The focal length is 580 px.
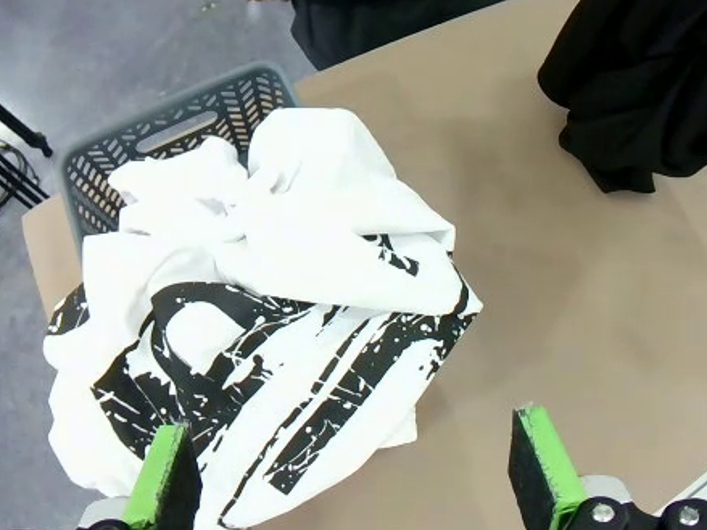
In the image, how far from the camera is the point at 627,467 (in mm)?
512

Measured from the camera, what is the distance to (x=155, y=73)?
1686mm

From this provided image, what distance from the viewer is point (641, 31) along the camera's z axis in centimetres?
43.6

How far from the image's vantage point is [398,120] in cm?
62.4

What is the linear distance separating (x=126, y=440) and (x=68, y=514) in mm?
1251

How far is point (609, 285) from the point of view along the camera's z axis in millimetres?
566

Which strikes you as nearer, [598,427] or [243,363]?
[243,363]

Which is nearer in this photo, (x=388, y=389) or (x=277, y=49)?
(x=388, y=389)

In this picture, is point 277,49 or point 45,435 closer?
point 45,435

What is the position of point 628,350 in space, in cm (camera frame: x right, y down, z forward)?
(28.1, 8.9, 54.7)

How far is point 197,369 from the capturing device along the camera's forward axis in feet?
1.134

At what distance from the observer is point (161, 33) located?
5.681 feet

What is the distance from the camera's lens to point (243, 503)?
373 millimetres

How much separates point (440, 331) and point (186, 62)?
1599mm

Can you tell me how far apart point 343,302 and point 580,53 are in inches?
13.83

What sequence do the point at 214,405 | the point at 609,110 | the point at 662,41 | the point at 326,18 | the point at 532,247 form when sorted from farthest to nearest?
1. the point at 326,18
2. the point at 532,247
3. the point at 609,110
4. the point at 662,41
5. the point at 214,405

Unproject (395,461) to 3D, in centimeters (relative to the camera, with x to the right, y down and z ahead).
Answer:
(3.9, 18.2, 52.0)

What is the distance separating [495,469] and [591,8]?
431 millimetres

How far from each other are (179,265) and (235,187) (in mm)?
102

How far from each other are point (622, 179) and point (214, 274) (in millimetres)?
433

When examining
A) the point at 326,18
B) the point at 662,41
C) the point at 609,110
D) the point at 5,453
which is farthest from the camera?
the point at 5,453

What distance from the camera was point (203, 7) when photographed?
1760 mm

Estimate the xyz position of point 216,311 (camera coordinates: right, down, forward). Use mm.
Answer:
(-83, 28, 346)
